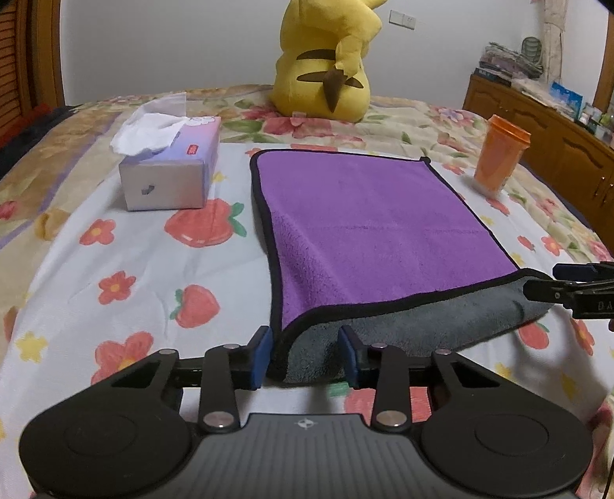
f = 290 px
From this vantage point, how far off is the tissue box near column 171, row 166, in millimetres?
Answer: about 247 mm
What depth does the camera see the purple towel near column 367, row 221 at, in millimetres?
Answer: about 296 mm
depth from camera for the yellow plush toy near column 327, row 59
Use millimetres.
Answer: about 544 mm
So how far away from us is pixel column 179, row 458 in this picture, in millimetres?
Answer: about 42 mm
